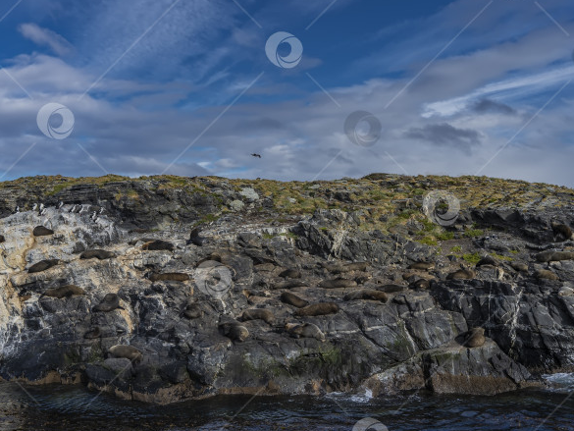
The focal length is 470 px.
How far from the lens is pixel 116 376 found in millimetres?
20041

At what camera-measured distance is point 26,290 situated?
24472 mm

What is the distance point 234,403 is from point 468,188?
120 ft

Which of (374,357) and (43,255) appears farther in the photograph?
(43,255)

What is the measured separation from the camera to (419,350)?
72.7 feet

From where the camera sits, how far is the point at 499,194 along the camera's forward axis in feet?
143

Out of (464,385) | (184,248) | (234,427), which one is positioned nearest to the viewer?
(234,427)

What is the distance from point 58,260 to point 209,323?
10.00m

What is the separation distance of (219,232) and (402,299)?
14.5 meters

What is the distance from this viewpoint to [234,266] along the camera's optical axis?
2814 centimetres

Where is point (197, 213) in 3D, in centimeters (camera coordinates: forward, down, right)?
(3960, -16, -767)

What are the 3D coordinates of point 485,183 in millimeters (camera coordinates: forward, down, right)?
(52810, -3596, 22033)

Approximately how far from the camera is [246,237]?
105 feet

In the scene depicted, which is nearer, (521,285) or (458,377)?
(458,377)

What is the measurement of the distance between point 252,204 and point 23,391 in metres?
25.4

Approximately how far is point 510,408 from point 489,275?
33.8 feet

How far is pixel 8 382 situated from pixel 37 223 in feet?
38.6

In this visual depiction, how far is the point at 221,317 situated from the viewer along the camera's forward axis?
23.7 metres

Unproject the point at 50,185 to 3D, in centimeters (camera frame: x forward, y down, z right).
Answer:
(4372, -291, -2265)

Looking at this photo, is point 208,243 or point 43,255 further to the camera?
point 208,243

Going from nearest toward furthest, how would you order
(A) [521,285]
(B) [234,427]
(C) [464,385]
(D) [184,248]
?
(B) [234,427] → (C) [464,385] → (A) [521,285] → (D) [184,248]

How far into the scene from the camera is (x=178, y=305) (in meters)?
23.8

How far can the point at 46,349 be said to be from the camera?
72.1 ft
